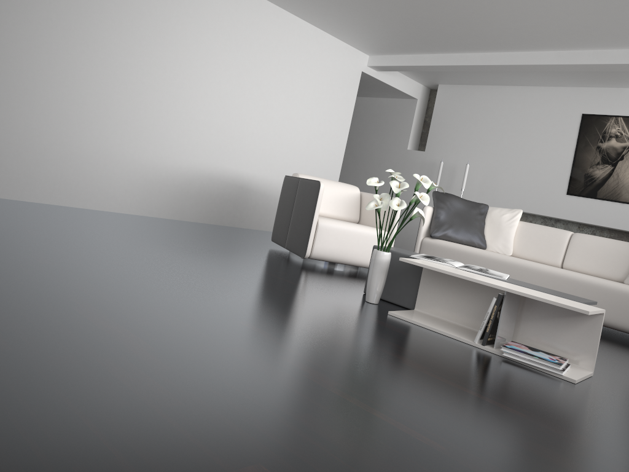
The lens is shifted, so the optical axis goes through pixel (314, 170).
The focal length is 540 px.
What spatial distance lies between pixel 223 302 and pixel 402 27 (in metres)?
4.26

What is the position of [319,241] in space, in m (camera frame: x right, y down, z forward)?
(0.04, 0.54, 4.16)

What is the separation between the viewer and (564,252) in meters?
4.70

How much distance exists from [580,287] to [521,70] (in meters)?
2.80

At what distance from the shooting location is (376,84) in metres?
7.80

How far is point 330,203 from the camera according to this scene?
481 centimetres

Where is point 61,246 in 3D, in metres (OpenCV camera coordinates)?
(-1.36, 0.40, 2.91)

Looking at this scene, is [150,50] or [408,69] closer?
[150,50]

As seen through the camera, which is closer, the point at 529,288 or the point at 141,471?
the point at 141,471

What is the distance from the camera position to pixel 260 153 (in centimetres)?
611

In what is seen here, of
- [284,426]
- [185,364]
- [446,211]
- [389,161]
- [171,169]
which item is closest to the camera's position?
[284,426]

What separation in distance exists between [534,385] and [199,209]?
160 inches

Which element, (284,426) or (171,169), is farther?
(171,169)

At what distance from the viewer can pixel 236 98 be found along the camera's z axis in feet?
18.9

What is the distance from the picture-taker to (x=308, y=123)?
21.6ft

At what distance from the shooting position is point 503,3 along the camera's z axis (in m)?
4.68

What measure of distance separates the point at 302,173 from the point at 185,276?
389cm

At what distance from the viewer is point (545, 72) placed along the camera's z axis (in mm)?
6358

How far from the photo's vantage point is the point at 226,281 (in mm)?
2917

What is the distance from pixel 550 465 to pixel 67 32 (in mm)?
4472

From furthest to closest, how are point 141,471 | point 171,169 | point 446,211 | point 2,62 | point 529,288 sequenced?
point 171,169 > point 446,211 > point 2,62 > point 529,288 > point 141,471

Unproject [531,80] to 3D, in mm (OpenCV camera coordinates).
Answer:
(2730, -1134, 6799)

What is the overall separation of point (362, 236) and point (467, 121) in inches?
154
